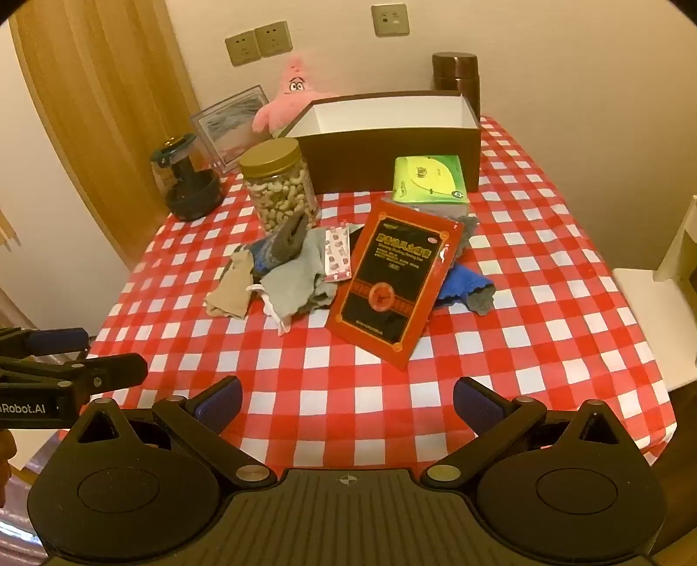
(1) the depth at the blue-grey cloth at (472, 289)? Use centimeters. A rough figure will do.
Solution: Maybe 35 centimeters.
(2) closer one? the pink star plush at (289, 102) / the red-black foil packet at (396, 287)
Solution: The red-black foil packet sits closer.
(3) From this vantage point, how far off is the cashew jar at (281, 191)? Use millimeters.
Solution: It's about 444 millimeters away.
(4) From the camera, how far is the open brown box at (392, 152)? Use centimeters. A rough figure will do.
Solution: Around 48 centimeters.
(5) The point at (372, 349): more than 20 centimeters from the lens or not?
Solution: Yes.
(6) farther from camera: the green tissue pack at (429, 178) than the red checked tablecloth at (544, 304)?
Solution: Yes.
